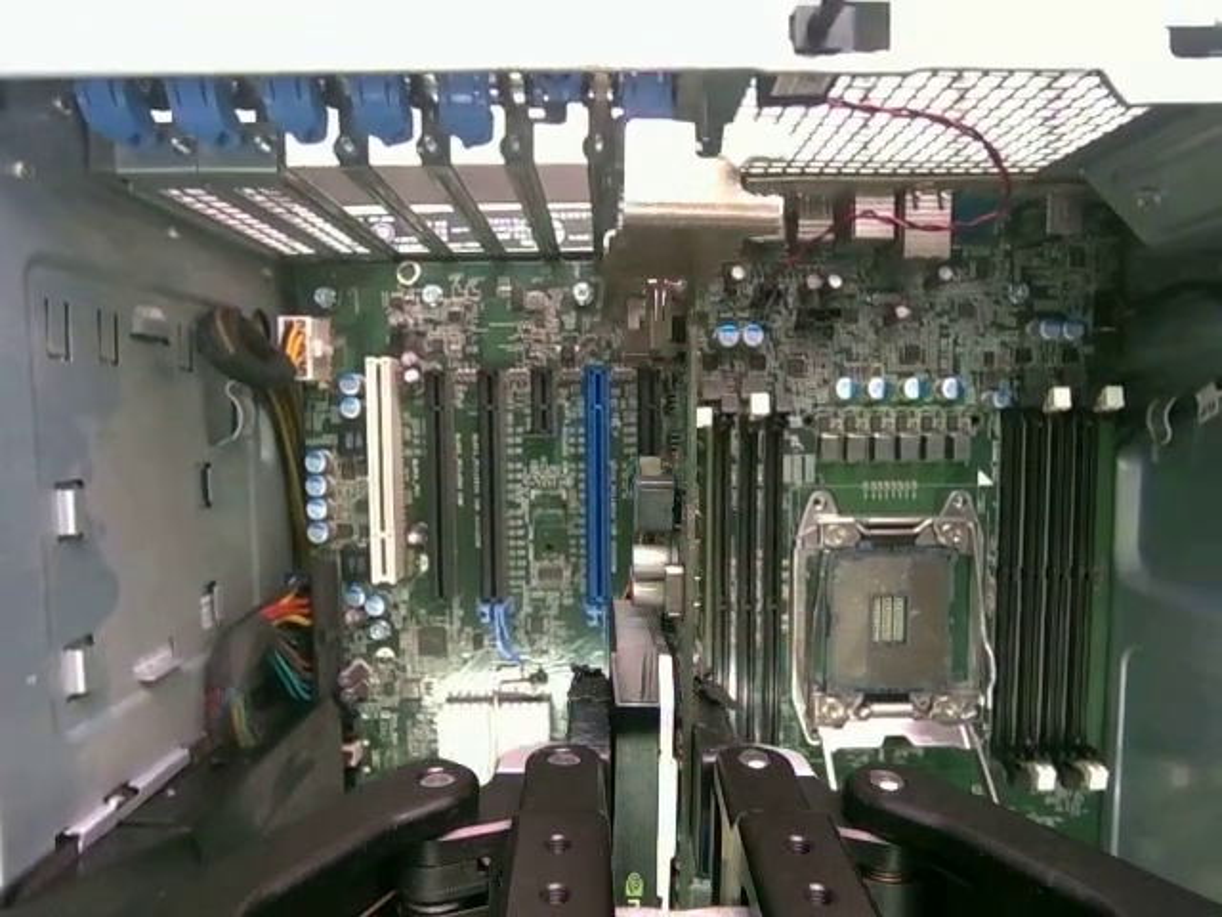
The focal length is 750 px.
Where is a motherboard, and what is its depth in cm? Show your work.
Pixel: (854, 430)
Edge pixels: (312, 519), (1110, 519)
Size in pixels = 1110 − 312 = 798 px
True size ≈ 31.6 cm
Depth = focal length × true size / size in pixels = 750 × 31.6 / 798 = 29.7 cm
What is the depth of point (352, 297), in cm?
29.1
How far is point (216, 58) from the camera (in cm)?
13.9
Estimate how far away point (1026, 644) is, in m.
0.296
